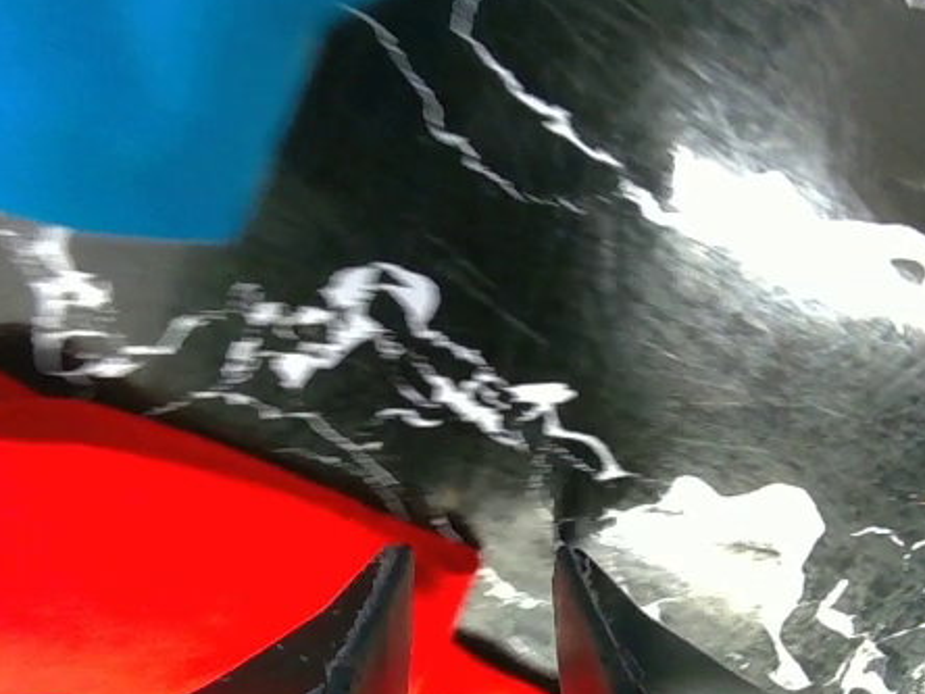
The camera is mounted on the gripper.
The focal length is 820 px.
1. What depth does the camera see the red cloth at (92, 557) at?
16.1 centimeters
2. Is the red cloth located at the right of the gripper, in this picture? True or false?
False
